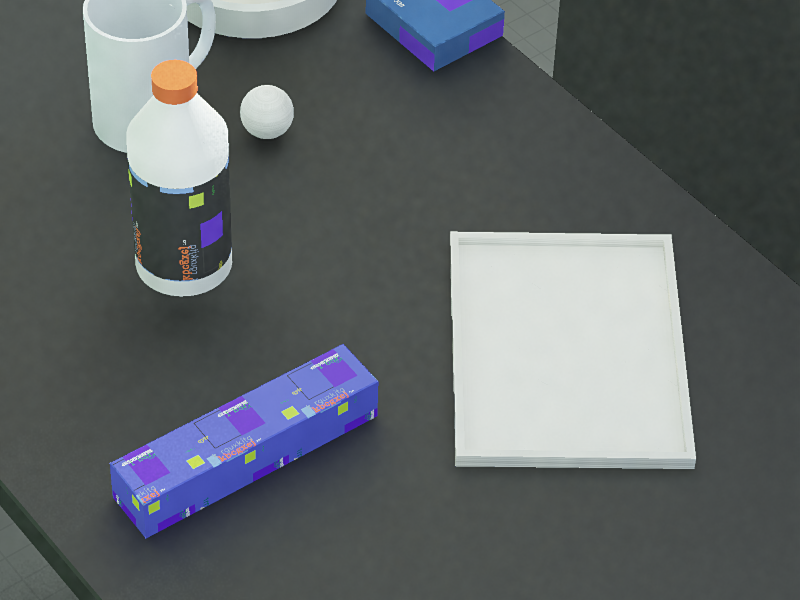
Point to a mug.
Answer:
(135, 58)

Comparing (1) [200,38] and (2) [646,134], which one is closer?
(1) [200,38]

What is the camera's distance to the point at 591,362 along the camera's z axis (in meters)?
1.72

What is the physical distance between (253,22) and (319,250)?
23.1 centimetres

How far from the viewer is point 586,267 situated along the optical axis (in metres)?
1.79

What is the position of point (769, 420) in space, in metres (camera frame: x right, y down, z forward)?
(0.250, 0.081, 1.697)

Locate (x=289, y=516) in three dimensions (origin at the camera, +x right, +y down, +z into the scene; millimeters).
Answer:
(-72, 141, 1631)

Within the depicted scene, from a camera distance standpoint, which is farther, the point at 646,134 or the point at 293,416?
the point at 646,134

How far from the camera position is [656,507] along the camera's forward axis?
5.392 feet

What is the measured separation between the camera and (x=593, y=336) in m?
1.74

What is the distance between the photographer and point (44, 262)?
1780mm

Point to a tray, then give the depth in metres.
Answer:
(568, 352), 1.730 metres

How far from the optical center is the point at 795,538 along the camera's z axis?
162.9cm

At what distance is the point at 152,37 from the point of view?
1781 mm

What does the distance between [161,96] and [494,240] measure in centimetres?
28.2

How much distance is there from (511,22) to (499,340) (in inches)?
66.59

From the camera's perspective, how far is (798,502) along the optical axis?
1649mm

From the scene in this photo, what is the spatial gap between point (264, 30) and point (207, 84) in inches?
2.62

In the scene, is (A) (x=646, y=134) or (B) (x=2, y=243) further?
(A) (x=646, y=134)
